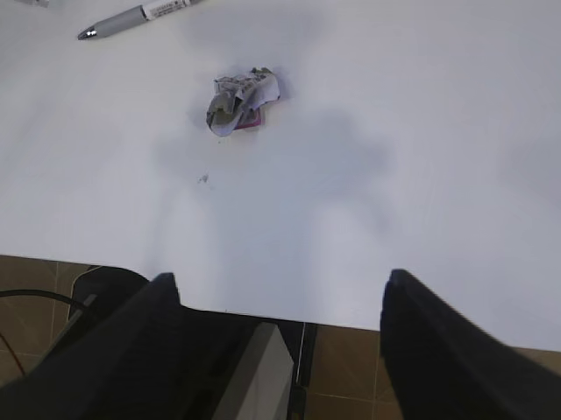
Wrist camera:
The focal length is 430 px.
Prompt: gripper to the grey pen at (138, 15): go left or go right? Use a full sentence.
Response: To line up with the grey pen at (138, 15), the gripper must shift left.

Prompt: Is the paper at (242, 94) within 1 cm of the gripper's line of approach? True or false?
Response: false

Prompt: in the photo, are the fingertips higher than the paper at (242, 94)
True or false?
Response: False.

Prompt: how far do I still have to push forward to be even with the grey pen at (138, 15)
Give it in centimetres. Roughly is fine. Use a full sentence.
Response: Along where the gripper points, the separation between its tips and the grey pen at (138, 15) is 25 cm.

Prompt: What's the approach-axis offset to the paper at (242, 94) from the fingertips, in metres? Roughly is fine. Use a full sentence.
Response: Moving straight along its axis, the tool tip reaches the level of the paper at (242, 94) after 0.19 m.

